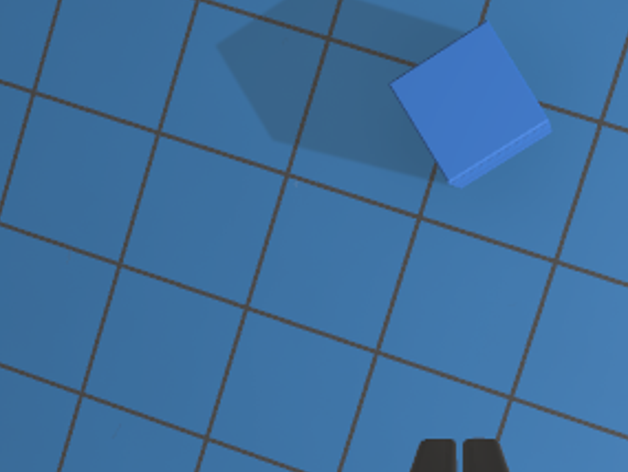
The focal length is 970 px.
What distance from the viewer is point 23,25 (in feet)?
1.400

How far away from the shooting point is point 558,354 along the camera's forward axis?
0.369 meters

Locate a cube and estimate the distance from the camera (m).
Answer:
(470, 106), 0.337 m

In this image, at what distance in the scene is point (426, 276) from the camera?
0.383 m

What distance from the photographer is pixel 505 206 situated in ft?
1.228

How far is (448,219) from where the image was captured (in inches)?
14.98
